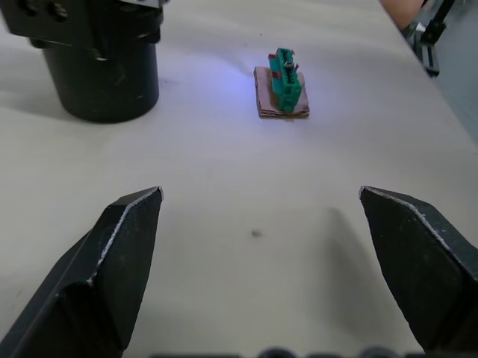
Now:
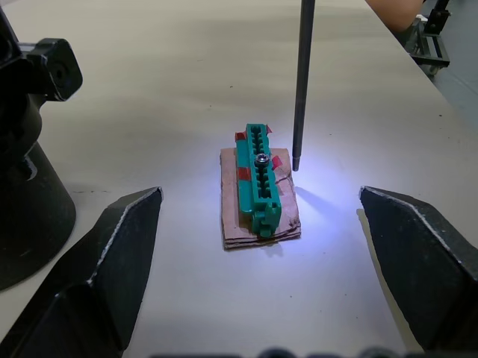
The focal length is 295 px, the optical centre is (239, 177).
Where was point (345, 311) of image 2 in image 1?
[334, 150]
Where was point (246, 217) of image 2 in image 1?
[275, 99]
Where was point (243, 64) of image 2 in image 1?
[269, 21]
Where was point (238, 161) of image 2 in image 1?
[271, 68]
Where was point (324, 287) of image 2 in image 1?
[322, 139]
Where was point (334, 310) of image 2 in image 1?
[327, 149]
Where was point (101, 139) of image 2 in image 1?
[166, 51]
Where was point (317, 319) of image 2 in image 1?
[316, 151]
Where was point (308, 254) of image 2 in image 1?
[313, 125]
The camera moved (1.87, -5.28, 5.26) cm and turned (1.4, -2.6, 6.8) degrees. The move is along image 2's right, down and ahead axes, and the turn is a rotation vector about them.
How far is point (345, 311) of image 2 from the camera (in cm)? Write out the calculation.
Same point in image 1: (334, 150)
Lens distortion: small
With the camera's turn undone = (334, 150) rotated by (-1.4, 2.6, -6.8) degrees = (345, 145)
Disparity in y = 145 - 311 = -166 px
Pixels from centre = 145 - 177 = -32 px
Depth = (focal length * move down - pixels from centre * move ahead) / disparity = (295 * (-5.28) - (-32) * 5.26) / (-166) = (-1557.6 - (-168.32)) / (-166) = -1389.28 / (-166) = 8.4 cm
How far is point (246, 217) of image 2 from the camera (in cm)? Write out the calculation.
Same point in image 1: (275, 99)
Lens distortion: small
With the camera's turn undone = (275, 99) rotated by (-1.4, 2.6, -6.8) degrees = (279, 102)
Disparity in y = 102 - 217 = -115 px
Pixels from centre = 102 - 177 = -75 px
Depth = (focal length * move down - pixels from centre * move ahead) / disparity = (295 * (-5.28) - (-75) * 5.26) / (-115) = (-1557.6 - (-394.5)) / (-115) = -1163.1 / (-115) = 10.1 cm
